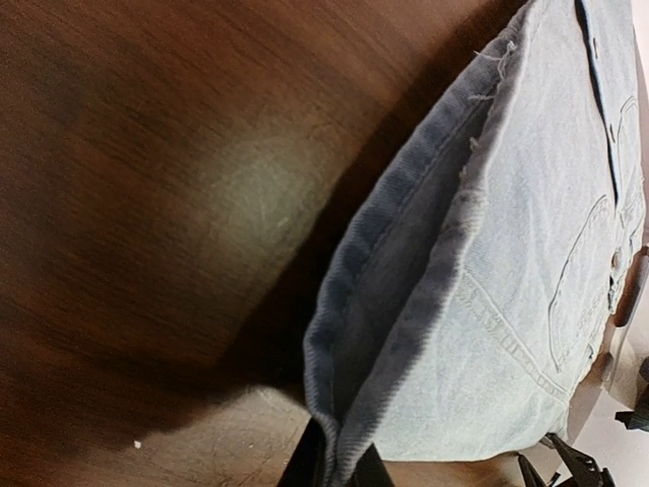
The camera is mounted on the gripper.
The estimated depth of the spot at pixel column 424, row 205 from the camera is 11.0cm.
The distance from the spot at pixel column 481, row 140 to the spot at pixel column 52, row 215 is 13.7cm.
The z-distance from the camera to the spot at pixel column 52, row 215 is 6.1cm.
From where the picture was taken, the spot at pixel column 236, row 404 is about 9.9cm away.
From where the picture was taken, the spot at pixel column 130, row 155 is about 6.9cm away.
